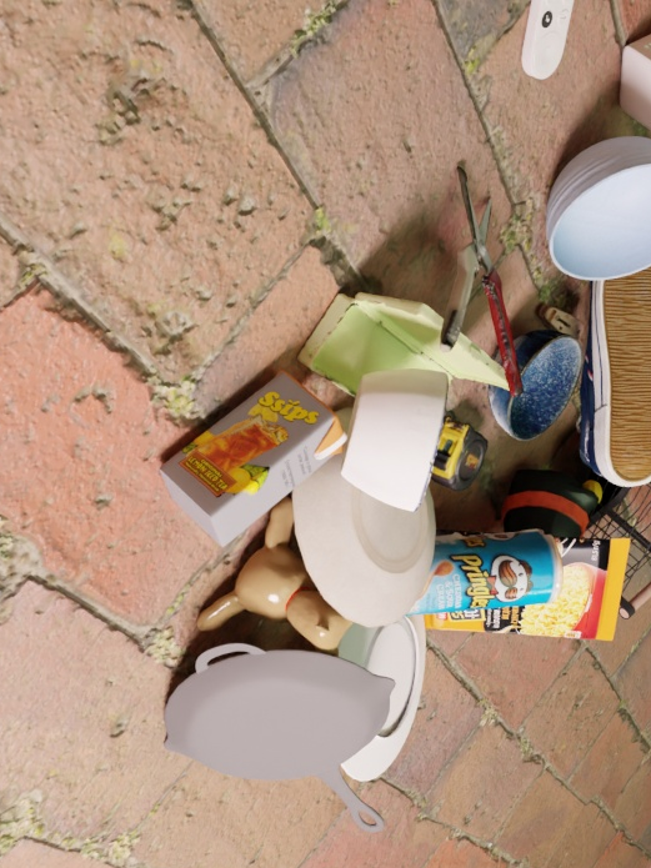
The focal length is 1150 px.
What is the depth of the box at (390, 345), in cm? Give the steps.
Edge pixels: (298, 359), (488, 353)
True size: about 16.1 cm
Apparent size = sqrt((488 - 298)^2 + (359 - 353)^2) = 190 px
Depth = focal length * true size / apparent size = 1150 * 16.1 / 190 = 97.4 cm
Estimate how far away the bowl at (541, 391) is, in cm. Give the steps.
Edge pixels: (562, 333), (510, 435)
True size: about 11.3 cm
Apparent size = sqrt((562 - 510)^2 + (435 - 333)^2) = 114 px
Depth = focal length * true size / apparent size = 1150 * 11.3 / 114 = 114.0 cm
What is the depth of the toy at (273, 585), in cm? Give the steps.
Edge pixels: (291, 499), (200, 630)
True size: about 13.5 cm
Apparent size = sqrt((291 - 200)^2 + (630 - 499)^2) = 160 px
Depth = focal length * true size / apparent size = 1150 * 13.5 / 160 = 97.0 cm
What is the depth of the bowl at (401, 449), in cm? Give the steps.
Edge pixels: (417, 369), (385, 505)
True size: about 11.1 cm
Apparent size = sqrt((417 - 385)^2 + (505 - 369)^2) = 140 px
Depth = focal length * true size / apparent size = 1150 * 11.1 / 140 = 91.2 cm
